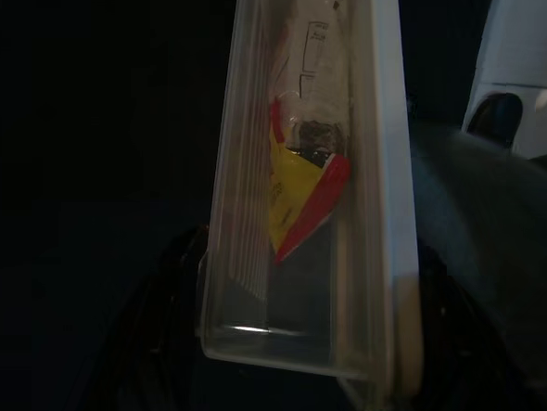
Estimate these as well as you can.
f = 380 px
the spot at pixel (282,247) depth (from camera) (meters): 0.13
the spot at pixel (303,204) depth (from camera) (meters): 0.13
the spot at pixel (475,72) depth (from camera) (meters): 0.58
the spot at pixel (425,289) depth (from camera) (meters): 0.09
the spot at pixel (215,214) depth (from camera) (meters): 0.11
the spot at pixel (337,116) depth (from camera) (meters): 0.13
